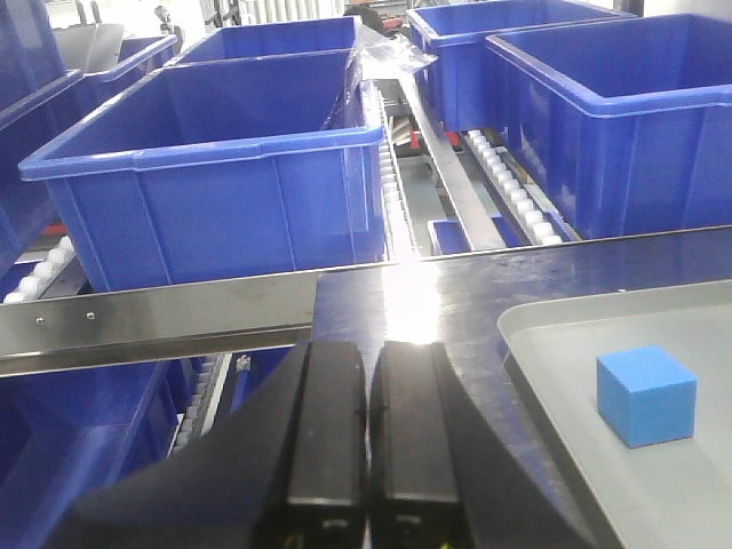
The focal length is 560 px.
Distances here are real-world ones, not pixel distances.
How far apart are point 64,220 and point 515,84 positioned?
2.013ft

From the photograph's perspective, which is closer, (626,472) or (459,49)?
(626,472)

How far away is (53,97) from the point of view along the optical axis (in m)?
0.84

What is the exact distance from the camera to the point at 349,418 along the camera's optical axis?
0.09 meters

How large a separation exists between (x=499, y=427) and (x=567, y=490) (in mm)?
54

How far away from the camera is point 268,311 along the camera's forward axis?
2.106 feet

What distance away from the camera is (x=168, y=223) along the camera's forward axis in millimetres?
578

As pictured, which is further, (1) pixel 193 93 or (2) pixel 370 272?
(1) pixel 193 93

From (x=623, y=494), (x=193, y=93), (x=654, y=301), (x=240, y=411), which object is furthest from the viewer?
(x=193, y=93)

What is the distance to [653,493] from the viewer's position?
28.0cm

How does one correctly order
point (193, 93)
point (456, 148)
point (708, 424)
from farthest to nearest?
point (456, 148), point (193, 93), point (708, 424)

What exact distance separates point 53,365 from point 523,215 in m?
0.60

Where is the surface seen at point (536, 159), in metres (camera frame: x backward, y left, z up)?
(-0.760, -0.248, 0.123)

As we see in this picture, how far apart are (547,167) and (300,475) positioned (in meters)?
0.70

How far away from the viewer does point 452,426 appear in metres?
0.09

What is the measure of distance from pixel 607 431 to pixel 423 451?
28.4 cm

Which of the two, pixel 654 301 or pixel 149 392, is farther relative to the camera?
pixel 149 392

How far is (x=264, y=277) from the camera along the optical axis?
2.022 ft

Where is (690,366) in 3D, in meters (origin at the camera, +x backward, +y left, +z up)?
(-0.366, -0.217, -0.074)

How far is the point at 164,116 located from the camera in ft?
2.89

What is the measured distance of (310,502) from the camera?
0.244ft

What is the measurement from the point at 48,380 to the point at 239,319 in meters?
0.69

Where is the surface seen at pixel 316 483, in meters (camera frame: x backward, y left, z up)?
(-0.078, 0.005, -0.032)
